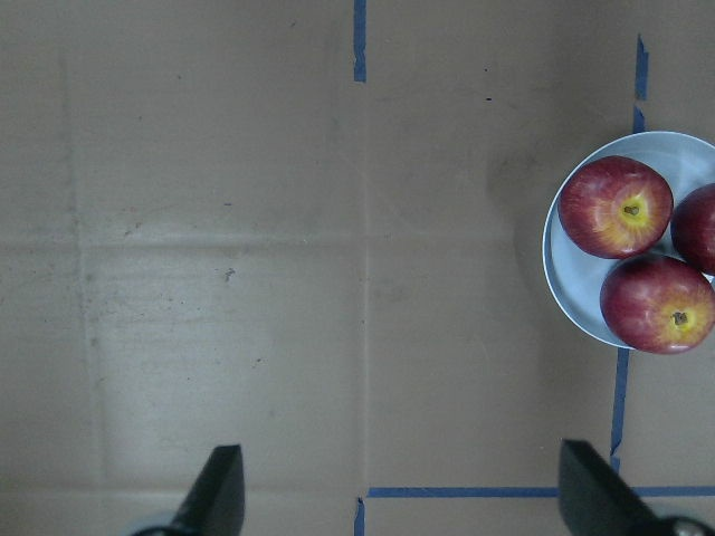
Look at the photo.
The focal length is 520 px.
Left or right of the claw is the apple at (617, 201)?
right
To line the hand up with the plate at (682, 156), how far left or right, and how far up or down in centimeters?
right 25.8 cm; up 12.6 cm
In the picture from the camera on the wrist, what's the up/down difference between the apple at (617, 201) and the gripper's direction line in centimeters?
up 8.7 cm
How far forward until the jaws are level with the plate at (682, 156) in centimeters?
28.5 cm
Give the along-axis distance from the fingertip plane to the apple at (617, 201). Measure in centimeters.
22.5 cm
